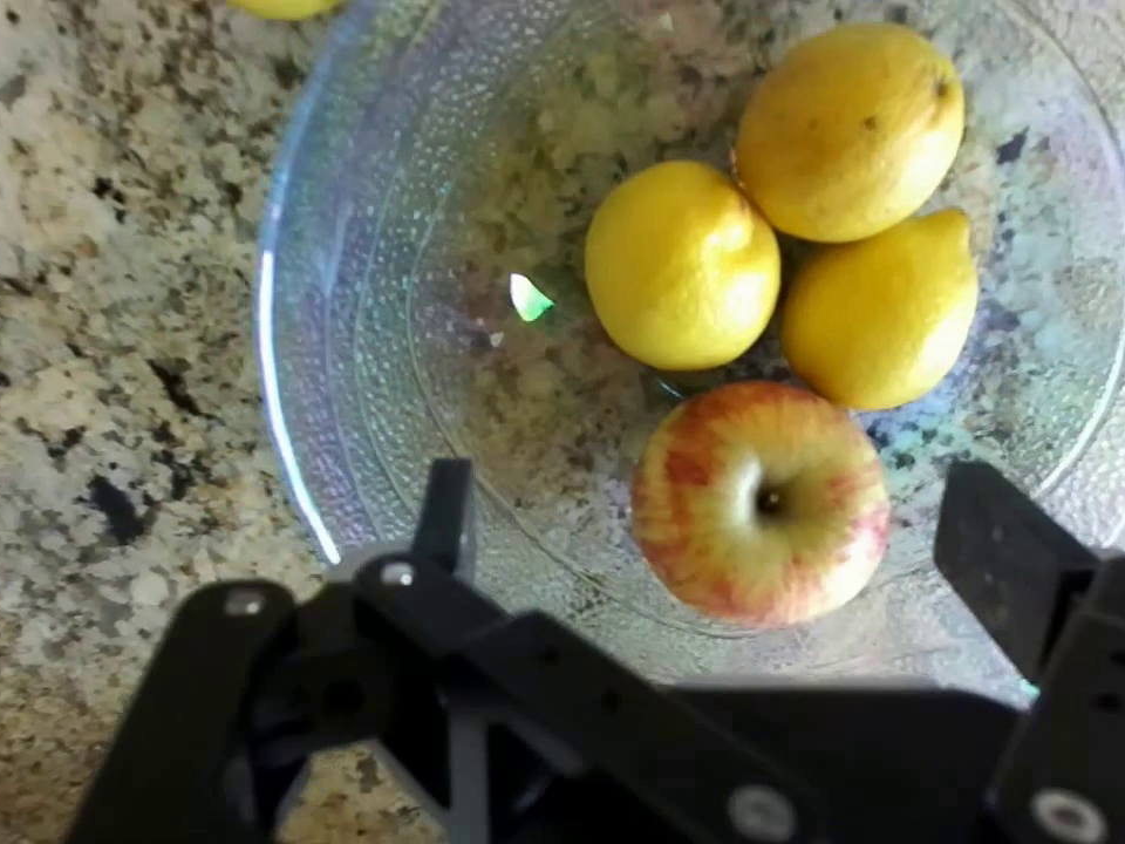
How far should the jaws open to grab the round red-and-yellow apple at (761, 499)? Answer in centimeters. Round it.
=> 8cm
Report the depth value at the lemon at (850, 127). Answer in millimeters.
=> 229mm
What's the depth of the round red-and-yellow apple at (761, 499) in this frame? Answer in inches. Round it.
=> 11in
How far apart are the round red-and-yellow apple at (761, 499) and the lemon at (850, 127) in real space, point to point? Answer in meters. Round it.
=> 0.11m
